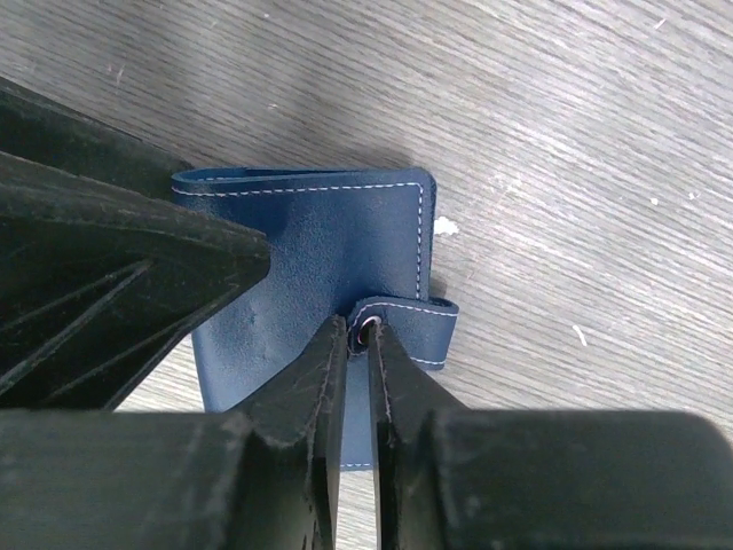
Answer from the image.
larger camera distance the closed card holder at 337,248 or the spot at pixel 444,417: The closed card holder at 337,248
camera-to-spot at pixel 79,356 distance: 4 in
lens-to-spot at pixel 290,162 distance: 6 in
